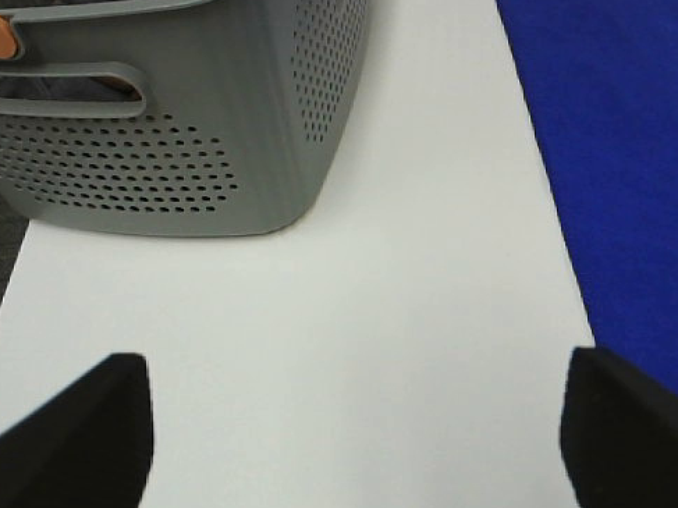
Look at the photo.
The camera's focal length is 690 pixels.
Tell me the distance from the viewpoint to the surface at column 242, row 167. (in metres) About 0.412 metres.
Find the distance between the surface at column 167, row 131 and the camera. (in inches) Roughly 15.2 inches.
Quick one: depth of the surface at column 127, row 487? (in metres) It's 0.111 metres away.
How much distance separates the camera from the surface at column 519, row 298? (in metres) Looks like 0.417 metres.
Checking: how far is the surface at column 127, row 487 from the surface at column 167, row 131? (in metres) Just about 0.301 metres.
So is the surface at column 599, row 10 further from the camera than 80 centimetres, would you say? Nope
